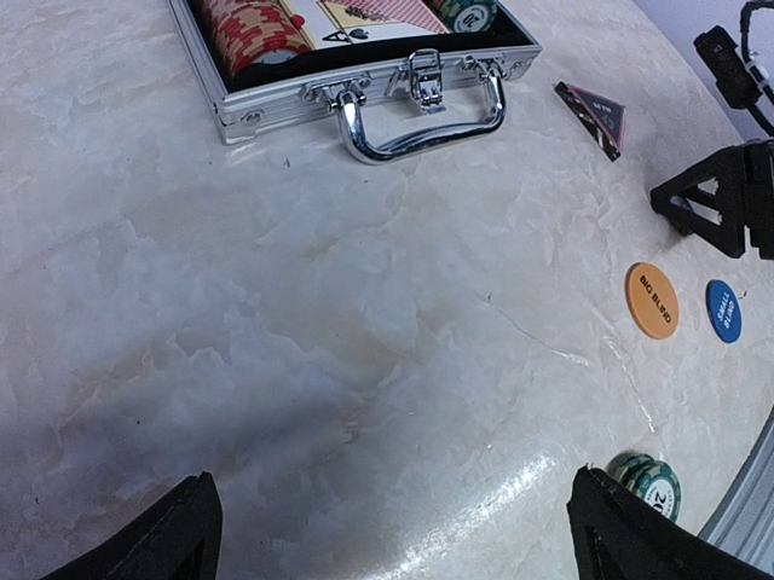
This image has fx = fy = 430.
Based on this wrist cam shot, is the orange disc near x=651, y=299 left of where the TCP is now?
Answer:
No.
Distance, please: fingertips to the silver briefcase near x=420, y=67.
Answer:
19 cm.
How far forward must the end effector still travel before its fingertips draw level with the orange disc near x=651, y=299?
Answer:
14 cm.
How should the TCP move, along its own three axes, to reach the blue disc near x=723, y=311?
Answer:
Right: 25 cm; down: 4 cm; forward: 15 cm.
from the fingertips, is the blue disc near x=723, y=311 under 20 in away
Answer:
Yes.
